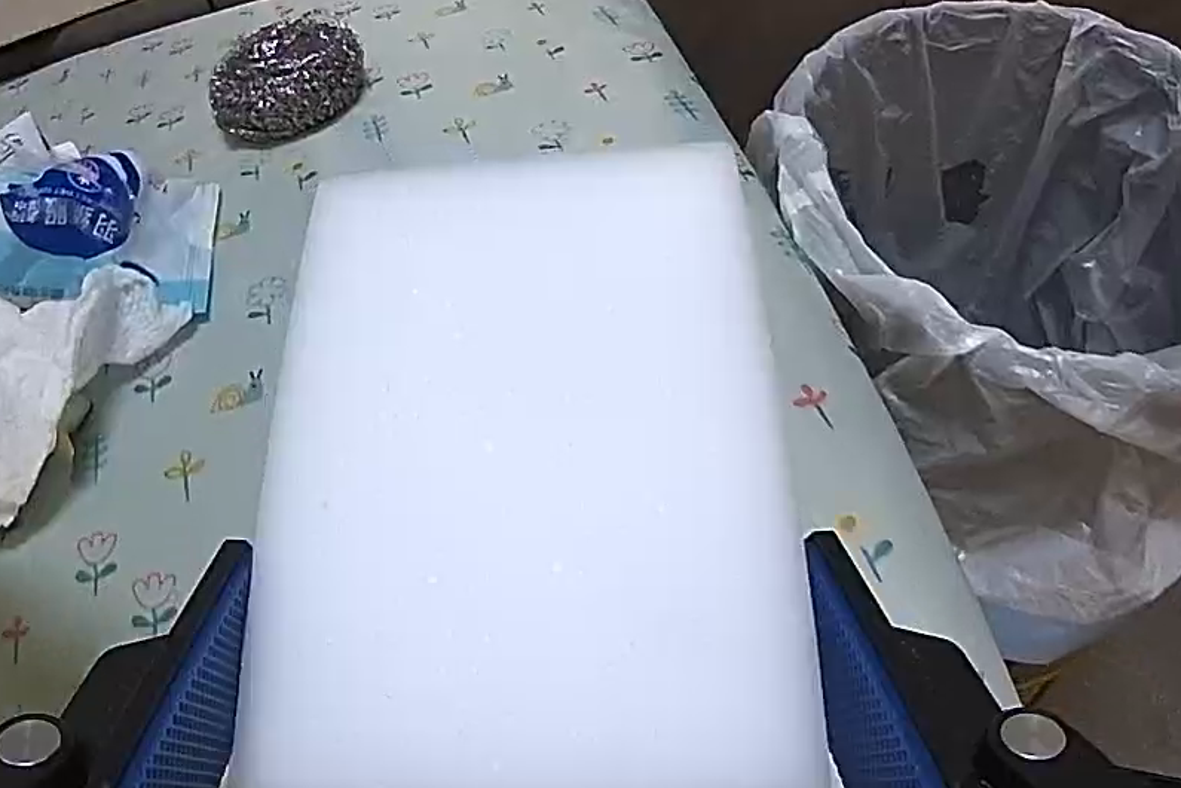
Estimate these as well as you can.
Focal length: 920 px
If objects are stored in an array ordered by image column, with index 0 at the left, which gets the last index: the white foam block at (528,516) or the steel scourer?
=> the white foam block
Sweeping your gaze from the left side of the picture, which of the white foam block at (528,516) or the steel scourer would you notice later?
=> the white foam block
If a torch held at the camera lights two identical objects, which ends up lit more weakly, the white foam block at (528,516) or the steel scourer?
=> the steel scourer
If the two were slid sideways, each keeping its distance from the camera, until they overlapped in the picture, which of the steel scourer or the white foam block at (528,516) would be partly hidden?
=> the steel scourer
